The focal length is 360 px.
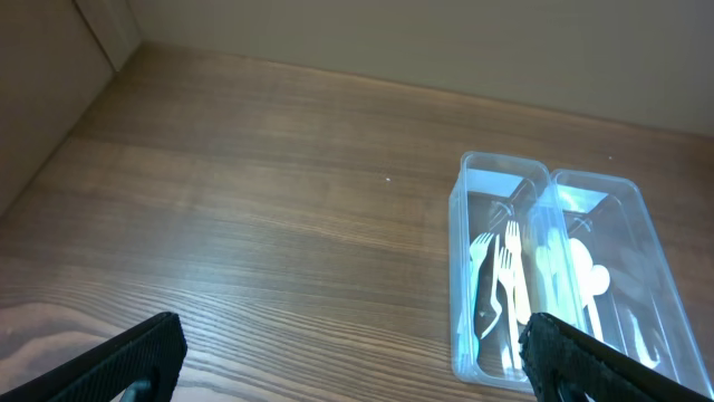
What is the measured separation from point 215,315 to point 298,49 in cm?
51.5

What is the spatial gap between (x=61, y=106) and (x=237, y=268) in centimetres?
41.9

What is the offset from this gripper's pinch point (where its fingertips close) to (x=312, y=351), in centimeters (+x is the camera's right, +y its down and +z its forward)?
(-5.7, 16.0, 37.4)

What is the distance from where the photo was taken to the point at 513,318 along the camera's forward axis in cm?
50.6

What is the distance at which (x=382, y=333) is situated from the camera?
486 millimetres

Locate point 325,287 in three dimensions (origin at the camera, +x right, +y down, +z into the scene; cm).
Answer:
(-4.6, 12.1, 51.5)

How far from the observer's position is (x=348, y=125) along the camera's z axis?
26.78 inches

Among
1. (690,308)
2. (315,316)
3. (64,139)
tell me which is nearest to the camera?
(315,316)

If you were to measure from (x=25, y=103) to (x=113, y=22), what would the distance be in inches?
9.16

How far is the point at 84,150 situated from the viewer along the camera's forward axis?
0.61 m

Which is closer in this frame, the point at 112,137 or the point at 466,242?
the point at 466,242

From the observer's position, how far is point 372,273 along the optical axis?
530 millimetres

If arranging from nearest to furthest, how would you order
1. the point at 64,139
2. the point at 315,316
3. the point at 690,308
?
1. the point at 315,316
2. the point at 690,308
3. the point at 64,139

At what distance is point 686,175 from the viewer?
2.187 feet

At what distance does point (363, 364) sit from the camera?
0.47 meters

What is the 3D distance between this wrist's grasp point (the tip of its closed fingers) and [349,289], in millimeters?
430

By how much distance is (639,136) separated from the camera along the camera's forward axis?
71.4 centimetres

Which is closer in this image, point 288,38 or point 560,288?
point 560,288

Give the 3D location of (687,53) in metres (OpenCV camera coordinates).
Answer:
(0.554, -0.250, 0.602)

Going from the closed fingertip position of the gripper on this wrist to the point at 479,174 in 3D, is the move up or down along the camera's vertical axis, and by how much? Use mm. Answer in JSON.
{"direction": "up", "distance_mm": 76}

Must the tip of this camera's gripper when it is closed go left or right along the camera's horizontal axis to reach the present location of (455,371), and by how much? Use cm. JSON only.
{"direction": "right", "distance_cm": 12.8}

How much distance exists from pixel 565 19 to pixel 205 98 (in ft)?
2.13

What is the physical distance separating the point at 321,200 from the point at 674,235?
1.934ft

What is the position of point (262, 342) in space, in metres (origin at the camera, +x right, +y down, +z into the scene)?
(-0.124, 0.183, 0.472)

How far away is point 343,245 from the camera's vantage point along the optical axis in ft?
1.80

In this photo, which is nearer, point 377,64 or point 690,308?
point 690,308

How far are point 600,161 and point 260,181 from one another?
2.040 feet
